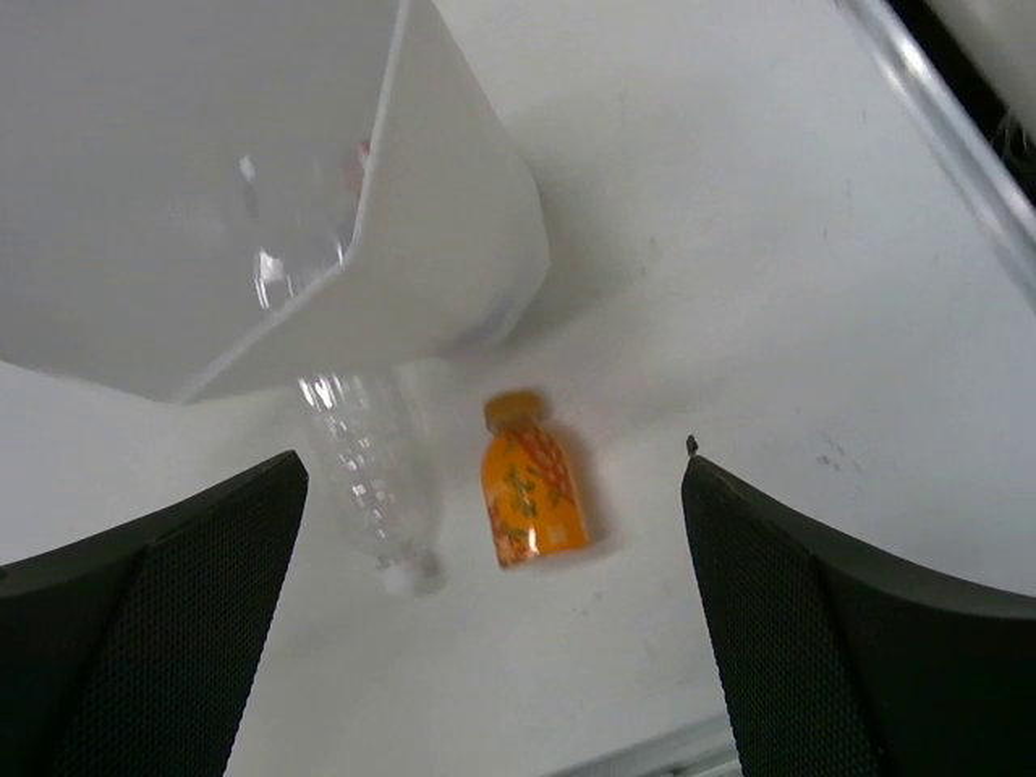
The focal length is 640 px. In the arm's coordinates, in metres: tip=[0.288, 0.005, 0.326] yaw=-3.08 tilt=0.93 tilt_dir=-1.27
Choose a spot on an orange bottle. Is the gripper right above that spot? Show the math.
Orange bottle: pixel (534, 509)
Spot straight below the gripper: (649, 424)
Error right in the image ≈ -0.064 m
Error up in the image ≈ -0.053 m
Image right, in the arm's axes = (cos(yaw), sin(yaw)) = (cos(-3.08), sin(-3.08)) = (-0.998, -0.062)
Image up, in the arm's axes = (-sin(yaw), cos(yaw)) = (0.062, -0.998)
Move = error right × image right + error up × image up = -0.064 × (-0.998, -0.062) + (-0.053) × (0.062, -0.998) = (0.061, 0.057) m
Target = tip + move = (0.288, 0.005) + (0.061, 0.057) = (0.349, 0.062) m
Distance to move = √(0.061² + 0.057²) = 0.083 m
Lined up (within 0.02 m)? 0.083 ≥ 0.02, so no
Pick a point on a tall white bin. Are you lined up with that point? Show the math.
Tall white bin: pixel (141, 104)
Spot straight below the gripper: (649, 424)
Error right in the image ≈ -0.224 m
Error up in the image ≈ 0.163 m
Image right, in the arm's axes = (cos(yaw), sin(yaw)) = (cos(-3.08), sin(-3.08)) = (-0.998, -0.062)
Image up, in the arm's axes = (-sin(yaw), cos(yaw)) = (0.062, -0.998)
Move = error right × image right + error up × image up = -0.224 × (-0.998, -0.062) + 0.163 × (0.062, -0.998) = (0.234, -0.149) m
Target = tip + move = (0.288, 0.005) + (0.234, -0.149) = (0.522, -0.144) m
Distance to move = √(0.234² + (-0.149)²) = 0.277 m
Lined up (within 0.02 m)? 0.277 ≥ 0.02, so no
